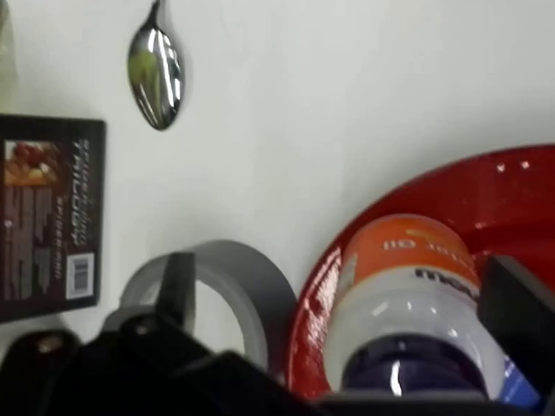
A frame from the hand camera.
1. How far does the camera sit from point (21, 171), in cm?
32.5 centimeters
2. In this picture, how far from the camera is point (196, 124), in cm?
33.7 centimeters
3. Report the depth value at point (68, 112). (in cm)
38.3 centimeters
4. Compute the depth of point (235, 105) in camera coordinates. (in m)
0.323 meters
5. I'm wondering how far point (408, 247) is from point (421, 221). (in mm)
32 millimeters
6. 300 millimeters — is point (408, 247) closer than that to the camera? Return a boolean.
true
